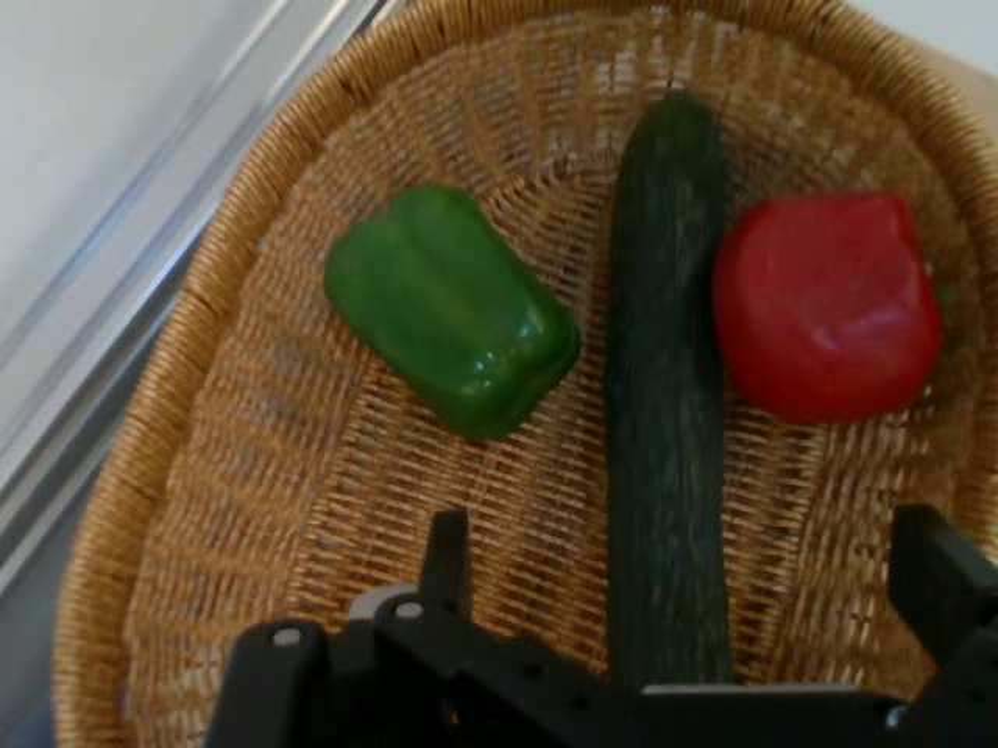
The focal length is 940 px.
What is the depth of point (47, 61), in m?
0.466
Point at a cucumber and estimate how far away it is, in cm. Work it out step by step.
Location: (666, 390)
Opposite edges: (605, 391), (723, 390)
Size in the image = √((723 - 605)² + (391 - 390)²) = 118 px
Physical size ≈ 3.8 cm
Depth = focal length · physical size / size in the image = 940 · 3.8 / 118 = 30.3 cm
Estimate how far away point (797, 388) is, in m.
0.286
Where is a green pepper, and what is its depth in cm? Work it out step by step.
Location: (451, 310)
Opposite edges: (371, 216), (535, 407)
Size in the image = √((535 - 371)² + (407 - 216)²) = 252 px
Physical size ≈ 8.6 cm
Depth = focal length · physical size / size in the image = 940 · 8.6 / 252 = 32.1 cm
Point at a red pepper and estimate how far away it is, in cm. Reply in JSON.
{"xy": [825, 304], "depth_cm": 28.0}
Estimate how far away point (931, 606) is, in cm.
15.5
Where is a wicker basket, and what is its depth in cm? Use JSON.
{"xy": [234, 437], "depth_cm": 34.3}
